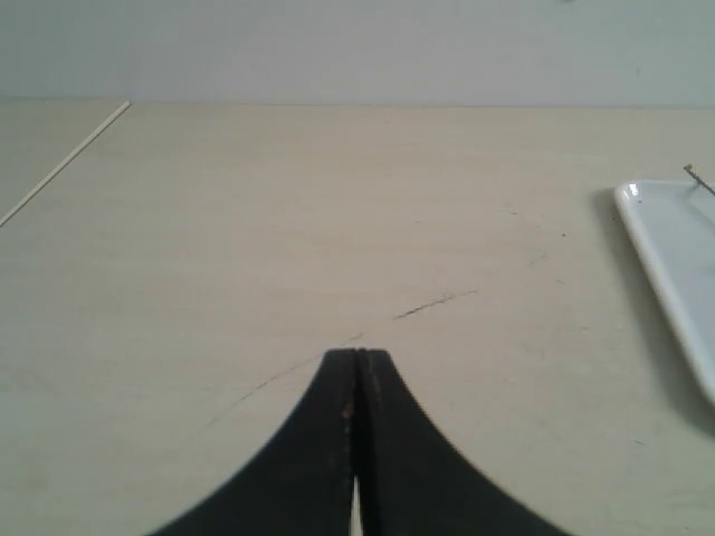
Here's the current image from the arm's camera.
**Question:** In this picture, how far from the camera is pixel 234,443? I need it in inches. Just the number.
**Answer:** 11.9

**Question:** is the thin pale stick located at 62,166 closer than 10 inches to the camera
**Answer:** No.

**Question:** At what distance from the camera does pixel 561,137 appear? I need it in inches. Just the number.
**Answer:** 23.3

